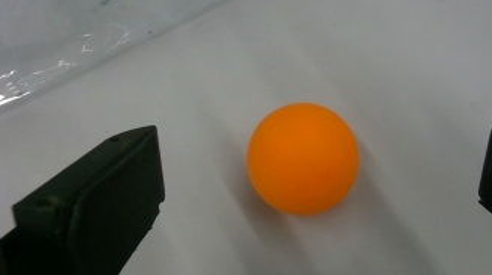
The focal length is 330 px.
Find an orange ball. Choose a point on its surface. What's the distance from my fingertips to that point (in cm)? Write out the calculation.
Where the fingertips would meet: pixel (319, 136), depth ~ 11.2 cm
Orange ball: pixel (303, 144), depth ~ 10.3 cm
Forward = object depth - fingertip depth = 10.3 - 11.2 = -0.9 cm
Right of the fingertips ~ -0.6 cm
Down from the fingertips ~ 0.2 cm
Straight-line distance = sqrt(forward**2 + right**2 + down**2) = sqrt((-0.9)**2 + (-0.6)**2 + 0.2**2) = 1.1 cm
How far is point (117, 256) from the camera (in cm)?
6.5
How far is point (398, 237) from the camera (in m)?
0.125
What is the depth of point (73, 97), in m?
0.150
